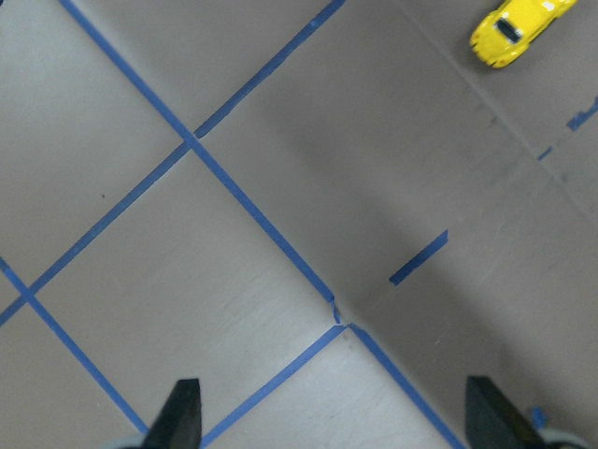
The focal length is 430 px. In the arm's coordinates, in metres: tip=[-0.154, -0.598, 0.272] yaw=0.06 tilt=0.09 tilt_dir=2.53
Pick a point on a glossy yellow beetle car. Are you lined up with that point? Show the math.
Glossy yellow beetle car: at (509, 28)
Spot straight below the gripper: (334, 269)
Gap right in the picture ~ 0.163 m
Gap up in the picture ~ 0.225 m
Picture right, in the arm's axes = (cos(yaw), sin(yaw)) = (cos(0.06), sin(0.06)) = (0.998, 0.060)
Picture up, in the arm's axes = (-sin(yaw), cos(yaw)) = (-0.060, 0.998)
Move = gap right * picture right + gap up * picture up = 0.163 * (0.998, 0.060) + 0.225 * (-0.060, 0.998) = (0.149, 0.234) m
New position = tip + move = (-0.154, -0.598) + (0.149, 0.234) = (-0.005, -0.364) m
Distance to move = sqrt(0.149**2 + 0.234**2) = 0.277 m
Lined up (within 0.02 m)? 0.277 >= 0.02, so no
